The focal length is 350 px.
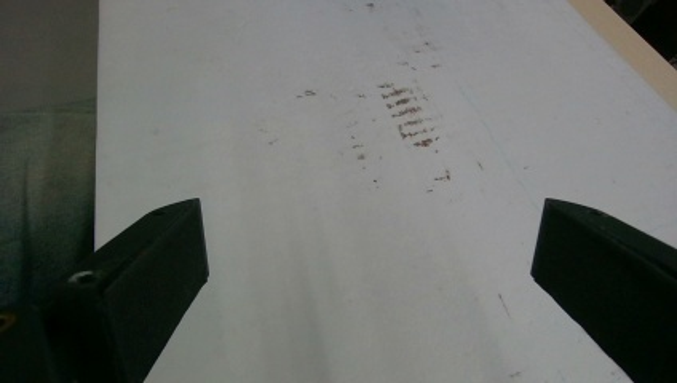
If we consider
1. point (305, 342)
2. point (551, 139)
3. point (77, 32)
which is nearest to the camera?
point (305, 342)

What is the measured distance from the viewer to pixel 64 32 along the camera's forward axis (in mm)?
1173

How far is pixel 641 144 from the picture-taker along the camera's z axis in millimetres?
308

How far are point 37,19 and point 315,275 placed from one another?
5.067 feet

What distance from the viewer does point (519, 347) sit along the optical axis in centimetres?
21.0

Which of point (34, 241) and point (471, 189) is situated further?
point (34, 241)

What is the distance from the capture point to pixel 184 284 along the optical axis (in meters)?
0.08

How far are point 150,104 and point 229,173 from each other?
0.09 metres

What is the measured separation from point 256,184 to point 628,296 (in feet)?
0.70

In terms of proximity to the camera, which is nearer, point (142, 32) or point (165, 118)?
point (165, 118)

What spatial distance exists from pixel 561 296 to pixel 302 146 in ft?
0.68

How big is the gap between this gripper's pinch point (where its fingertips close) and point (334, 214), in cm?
13.0

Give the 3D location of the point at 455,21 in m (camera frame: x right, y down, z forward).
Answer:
(0.125, -0.180, 0.367)

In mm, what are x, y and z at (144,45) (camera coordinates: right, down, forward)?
(-169, -127, 302)

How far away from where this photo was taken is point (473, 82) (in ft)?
1.06

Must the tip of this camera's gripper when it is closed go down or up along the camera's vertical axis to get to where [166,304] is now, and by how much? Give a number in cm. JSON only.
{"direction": "down", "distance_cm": 1.8}

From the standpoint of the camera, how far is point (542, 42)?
0.37 m

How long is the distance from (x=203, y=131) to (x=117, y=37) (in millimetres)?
135

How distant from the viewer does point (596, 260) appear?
7.5cm

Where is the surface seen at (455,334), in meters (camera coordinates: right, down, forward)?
(0.072, 0.087, 0.210)

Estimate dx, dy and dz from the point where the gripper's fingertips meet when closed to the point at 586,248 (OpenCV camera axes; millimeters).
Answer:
(47, 6, -35)

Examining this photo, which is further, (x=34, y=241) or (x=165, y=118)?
(x=34, y=241)

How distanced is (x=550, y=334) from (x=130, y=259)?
24.2 cm

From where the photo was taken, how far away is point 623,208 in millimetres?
271

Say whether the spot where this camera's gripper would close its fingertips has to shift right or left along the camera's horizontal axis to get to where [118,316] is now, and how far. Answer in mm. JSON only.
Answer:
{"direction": "left", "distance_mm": 46}

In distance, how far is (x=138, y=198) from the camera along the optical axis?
23.3cm

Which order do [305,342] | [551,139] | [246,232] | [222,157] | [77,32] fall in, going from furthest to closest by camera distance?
[77,32]
[551,139]
[222,157]
[246,232]
[305,342]
